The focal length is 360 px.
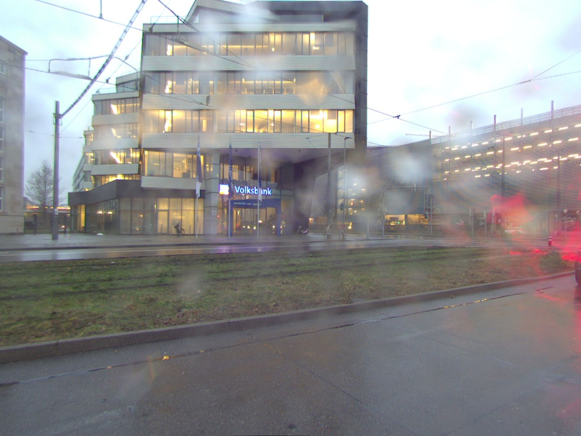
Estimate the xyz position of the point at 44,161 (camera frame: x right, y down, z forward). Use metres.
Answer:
(-50.13, -11.06, 70.68)

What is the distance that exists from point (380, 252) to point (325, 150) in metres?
22.9

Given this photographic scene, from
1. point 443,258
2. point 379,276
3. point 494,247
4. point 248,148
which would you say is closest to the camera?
point 379,276

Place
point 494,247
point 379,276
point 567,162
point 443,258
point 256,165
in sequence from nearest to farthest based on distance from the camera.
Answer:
point 379,276, point 443,258, point 494,247, point 256,165, point 567,162

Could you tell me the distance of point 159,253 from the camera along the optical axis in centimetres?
1399

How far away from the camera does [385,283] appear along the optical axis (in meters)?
7.85

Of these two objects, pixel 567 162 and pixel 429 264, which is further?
pixel 567 162

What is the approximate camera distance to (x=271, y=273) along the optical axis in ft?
30.1

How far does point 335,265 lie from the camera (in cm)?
1082

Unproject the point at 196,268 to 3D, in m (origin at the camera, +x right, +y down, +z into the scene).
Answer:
(-2.67, 1.37, 10.01)

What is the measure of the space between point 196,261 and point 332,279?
528 centimetres

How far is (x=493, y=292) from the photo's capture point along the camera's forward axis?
823cm

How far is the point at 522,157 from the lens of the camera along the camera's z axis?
7693 centimetres

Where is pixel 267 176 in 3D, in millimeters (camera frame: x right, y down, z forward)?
(-3087, -5178, 46525)

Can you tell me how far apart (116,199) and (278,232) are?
57.7 ft

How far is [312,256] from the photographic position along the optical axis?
1407 cm

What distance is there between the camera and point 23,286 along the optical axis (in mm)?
6892

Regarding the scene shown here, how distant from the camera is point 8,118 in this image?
29.0m

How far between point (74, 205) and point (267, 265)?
51.8 m

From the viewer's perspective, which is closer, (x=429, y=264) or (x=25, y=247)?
(x=429, y=264)

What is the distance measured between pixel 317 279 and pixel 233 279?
1.91 metres

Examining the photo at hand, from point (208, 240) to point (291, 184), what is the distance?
79.4ft
